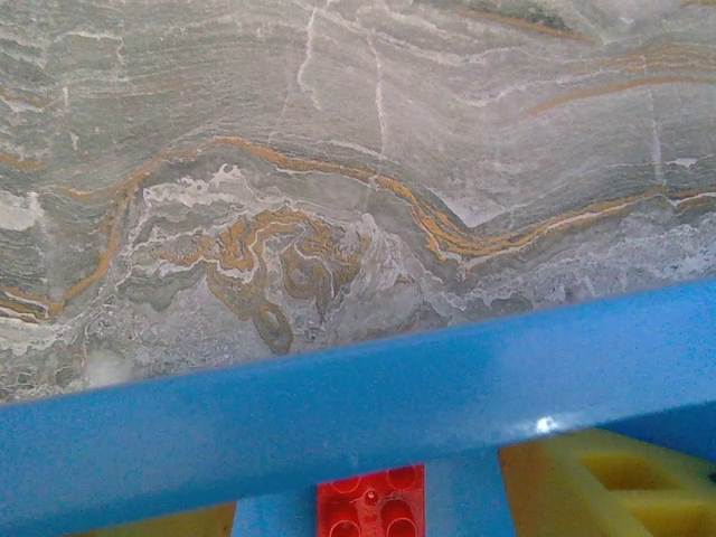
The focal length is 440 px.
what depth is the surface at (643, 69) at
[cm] Approximately 16.8 centimeters
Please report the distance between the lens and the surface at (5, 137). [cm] Approximately 14.6 centimeters
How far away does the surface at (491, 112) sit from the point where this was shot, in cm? Approximately 16.2 centimeters
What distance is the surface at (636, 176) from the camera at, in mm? Approximately 165 millimeters
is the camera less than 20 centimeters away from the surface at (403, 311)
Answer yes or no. Yes
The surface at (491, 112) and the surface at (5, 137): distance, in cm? Approximately 16.9 centimeters
